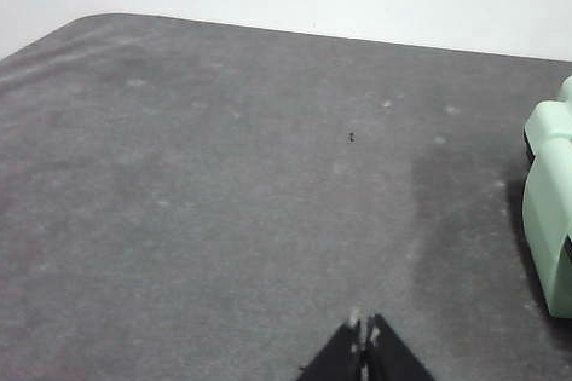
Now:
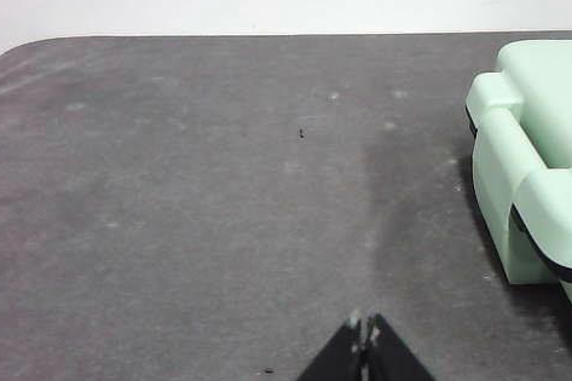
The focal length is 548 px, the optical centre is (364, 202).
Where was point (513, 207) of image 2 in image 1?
[567, 239]
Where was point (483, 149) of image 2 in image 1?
[538, 177]
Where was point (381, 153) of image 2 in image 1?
[429, 166]
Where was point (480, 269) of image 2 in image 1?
[521, 296]
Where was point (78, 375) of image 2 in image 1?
[119, 345]
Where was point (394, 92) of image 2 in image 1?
[447, 108]
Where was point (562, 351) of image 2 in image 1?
out of view
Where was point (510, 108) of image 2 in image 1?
out of view
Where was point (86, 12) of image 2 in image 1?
out of view
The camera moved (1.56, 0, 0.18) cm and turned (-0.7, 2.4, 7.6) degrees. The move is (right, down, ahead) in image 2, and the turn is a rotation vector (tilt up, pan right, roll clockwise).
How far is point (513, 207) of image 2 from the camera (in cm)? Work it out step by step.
Same point in image 1: (567, 239)
Lens distortion: small
Corrected for the turn = (567, 239) rotated by (0.7, -2.4, -7.6) degrees = (544, 207)
Disparity in x = 544 - 513 = 31 px
Pixels from centre = 544 - 364 = 180 px
Depth = (focal length * move right - pixels from centre * move ahead) / disparity = (548 * 1.56 - 180 * 0.18) / 31 = (854.88 - 32.4) / 31 = 822.48 / 31 = 26.5 cm
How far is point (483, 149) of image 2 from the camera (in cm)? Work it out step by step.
Same point in image 1: (538, 177)
Lens distortion: small
Corrected for the turn = (538, 177) rotated by (0.7, -2.4, -7.6) degrees = (508, 150)
Disparity in x = 508 - 483 = 25 px
Pixels from centre = 508 - 364 = 144 px
Depth = (focal length * move right - pixels from centre * move ahead) / disparity = (548 * 1.56 - 144 * 0.18) / 25 = (854.88 - 25.92) / 25 = 828.96 / 25 = 33.2 cm
